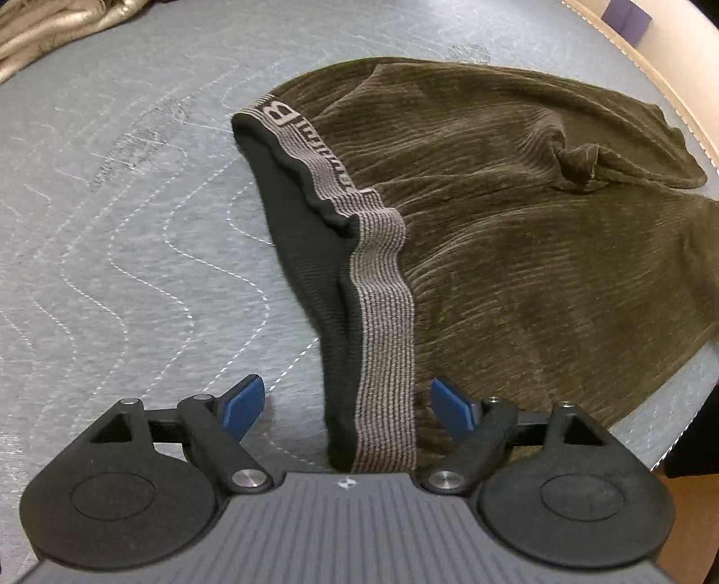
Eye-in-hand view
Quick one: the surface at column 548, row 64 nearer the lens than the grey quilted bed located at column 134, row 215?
No
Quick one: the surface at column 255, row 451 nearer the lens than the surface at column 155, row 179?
Yes
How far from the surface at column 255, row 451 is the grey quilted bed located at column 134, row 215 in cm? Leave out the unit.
18.7
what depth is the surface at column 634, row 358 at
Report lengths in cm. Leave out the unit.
21.2
